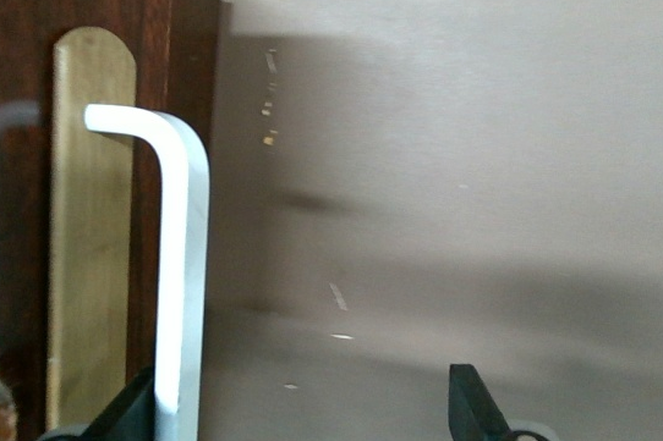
the handle seen at (180,303) lateral offset from the fingertips:
3.3 centimeters left
Image-frame vertical shift to point the jaws at the handle seen at (180,303):
Up
